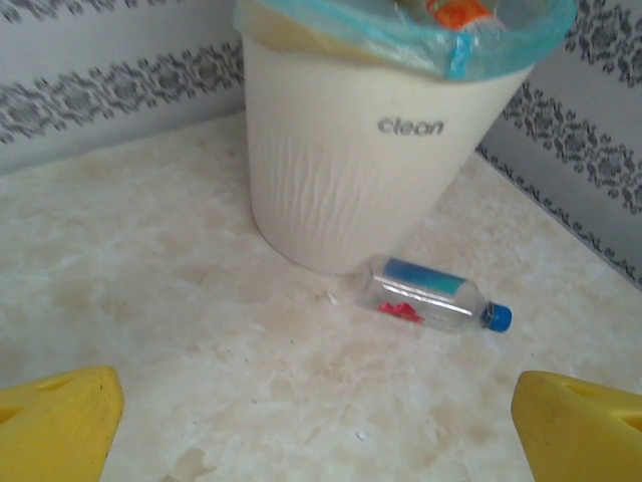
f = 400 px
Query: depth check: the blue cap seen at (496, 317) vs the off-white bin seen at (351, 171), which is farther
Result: The blue cap is the more distant one.
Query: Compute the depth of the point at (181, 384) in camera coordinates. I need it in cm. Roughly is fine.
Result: It's 38 cm away.
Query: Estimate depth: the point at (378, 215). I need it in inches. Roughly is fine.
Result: Somewhere near 15 in.
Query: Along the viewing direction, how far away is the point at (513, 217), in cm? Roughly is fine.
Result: Close to 58 cm.
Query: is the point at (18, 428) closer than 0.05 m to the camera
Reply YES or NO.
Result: NO
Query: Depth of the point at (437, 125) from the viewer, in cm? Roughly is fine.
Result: 28 cm from the camera.
